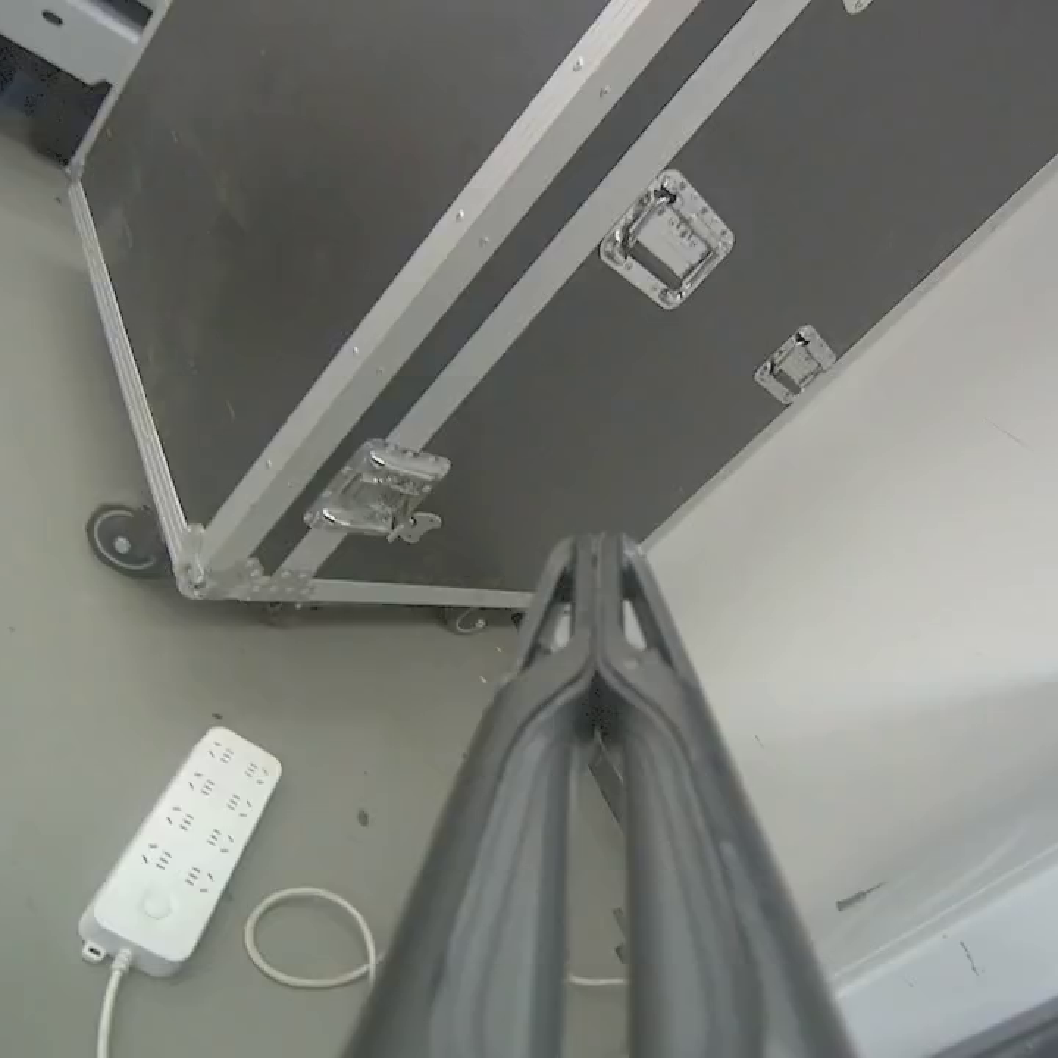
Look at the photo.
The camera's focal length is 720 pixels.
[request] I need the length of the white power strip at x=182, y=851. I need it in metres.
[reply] Looks like 0.251 metres.
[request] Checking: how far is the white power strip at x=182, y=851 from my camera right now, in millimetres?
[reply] About 703 millimetres from the camera.
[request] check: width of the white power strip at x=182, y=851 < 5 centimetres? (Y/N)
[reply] N.
